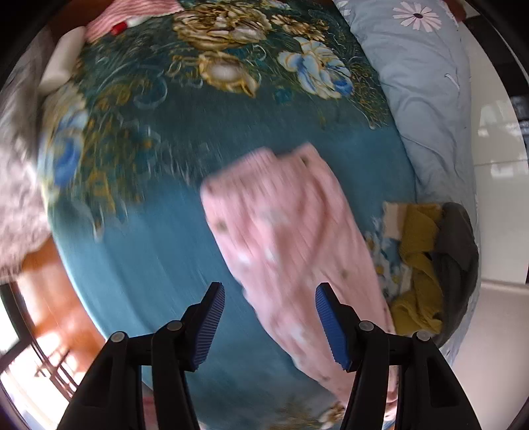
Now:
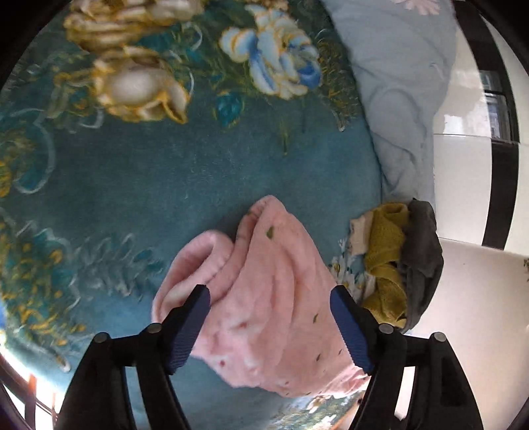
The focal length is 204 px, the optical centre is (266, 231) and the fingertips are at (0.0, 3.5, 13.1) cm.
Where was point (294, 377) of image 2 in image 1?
[312, 331]
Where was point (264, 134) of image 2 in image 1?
[307, 115]
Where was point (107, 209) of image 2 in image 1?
[195, 127]
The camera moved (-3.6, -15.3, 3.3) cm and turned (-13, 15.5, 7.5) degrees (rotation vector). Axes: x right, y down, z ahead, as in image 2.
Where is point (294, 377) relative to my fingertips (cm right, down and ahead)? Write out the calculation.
In image 1: (312, 331)
Lens distortion: too large to triangulate
Depth by eye ≈ 27.0 cm
Right of the camera ≈ 4.5 cm
Down from the camera ≈ 23.8 cm
Offset = (right, down, depth) − fingertips = (4.5, 23.8, 27.0) − (0.0, 3.5, 13.1) = (4.5, 20.3, 13.9) cm
Is that point where the fingertips would close? no
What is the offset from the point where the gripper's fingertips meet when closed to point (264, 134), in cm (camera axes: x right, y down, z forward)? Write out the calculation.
In image 1: (307, 115)
Lens distortion: too large to triangulate
Depth by eye ≈ 22.4 cm
Right of the camera ≈ -0.3 cm
Down from the camera ≈ -11.7 cm
Offset = (right, down, depth) − fingertips = (-0.3, -11.7, 22.4) − (0.0, 3.5, 13.1) = (-0.3, -15.2, 9.3) cm
Is that point where the fingertips would close? no
